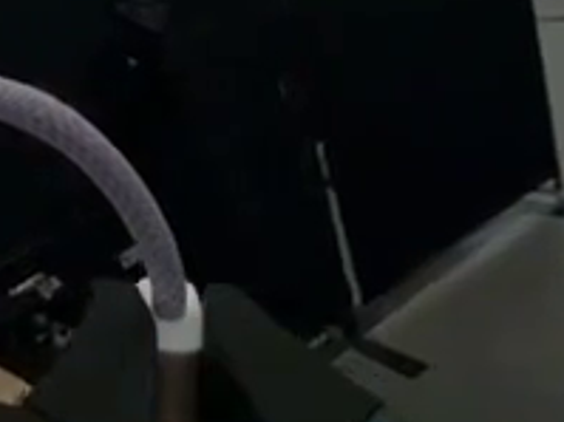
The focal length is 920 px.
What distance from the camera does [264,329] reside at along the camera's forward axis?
0.093m

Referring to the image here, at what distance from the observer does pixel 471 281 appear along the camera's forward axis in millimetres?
2261

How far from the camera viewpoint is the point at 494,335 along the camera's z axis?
2025 millimetres

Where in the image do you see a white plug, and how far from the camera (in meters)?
(174, 332), 0.092 meters

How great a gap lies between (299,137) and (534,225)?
0.763m

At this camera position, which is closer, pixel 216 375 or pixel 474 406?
pixel 216 375

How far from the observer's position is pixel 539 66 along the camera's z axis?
99.73 inches

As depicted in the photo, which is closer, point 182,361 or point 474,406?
point 182,361

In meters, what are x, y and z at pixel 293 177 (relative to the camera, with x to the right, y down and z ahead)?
(0.014, -0.074, 2.014)

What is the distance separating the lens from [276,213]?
1.998 m

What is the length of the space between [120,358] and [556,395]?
182.2cm

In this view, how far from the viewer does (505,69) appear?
2.446 meters

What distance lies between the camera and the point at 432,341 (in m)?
2.043

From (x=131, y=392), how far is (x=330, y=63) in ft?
6.539

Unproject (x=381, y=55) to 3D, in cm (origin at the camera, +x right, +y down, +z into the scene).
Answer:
(21.0, -35.1, 214.2)

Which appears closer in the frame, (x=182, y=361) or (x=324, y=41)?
(x=182, y=361)

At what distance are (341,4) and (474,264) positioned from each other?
0.719 m

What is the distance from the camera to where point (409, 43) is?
2.194 metres
